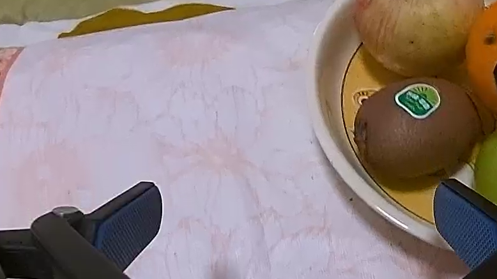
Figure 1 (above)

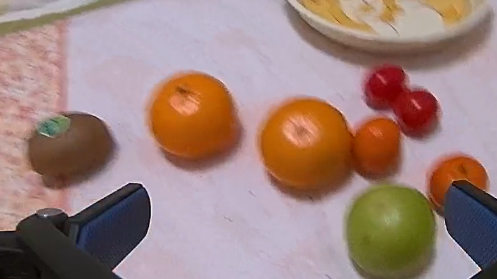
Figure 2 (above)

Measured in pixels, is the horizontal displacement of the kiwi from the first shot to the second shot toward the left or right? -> left
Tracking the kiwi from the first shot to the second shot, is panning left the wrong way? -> no
